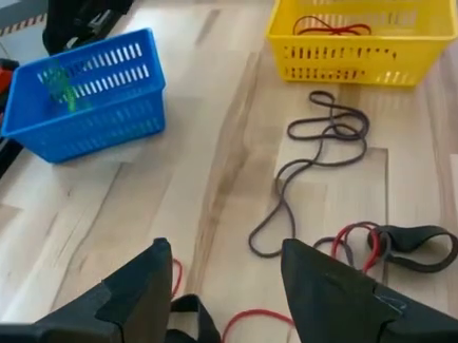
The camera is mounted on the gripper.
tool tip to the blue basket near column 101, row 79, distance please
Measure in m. 0.335m.
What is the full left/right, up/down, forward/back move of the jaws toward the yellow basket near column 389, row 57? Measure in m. 0.154m right, then 0.066m up, then 0.217m forward.
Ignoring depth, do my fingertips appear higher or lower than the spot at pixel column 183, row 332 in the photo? Higher.
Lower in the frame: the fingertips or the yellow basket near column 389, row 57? The fingertips.
